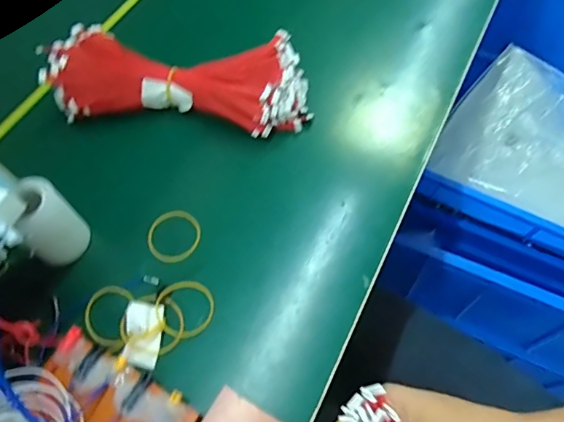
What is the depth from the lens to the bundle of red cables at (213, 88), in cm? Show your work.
Edge pixels: (38, 76), (308, 84)
True size parallel to the image plane ≈ 26.8 cm
Size in the image = √((308 - 38)² + (84 - 76)²) = 270 px
Focal length ≈ 450 px
Depth = focal length · true size / size in the image = 450 · 26.8 / 270 = 44.7 cm
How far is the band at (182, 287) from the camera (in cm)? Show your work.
Edge pixels: (170, 284), (203, 330)
True size parallel to the image plane ≈ 4.4 cm
Size in the image = √((203 - 170)² + (330 - 284)²) = 57 px
Depth = focal length · true size / size in the image = 450 · 4.4 / 57 = 34.7 cm
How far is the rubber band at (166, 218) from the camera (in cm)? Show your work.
Edge pixels: (147, 236), (201, 236)
True size parallel to the image plane ≈ 4.6 cm
Size in the image = 201 - 147 = 54 px
Depth = focal length · true size / size in the image = 450 · 4.6 / 54 = 38.3 cm
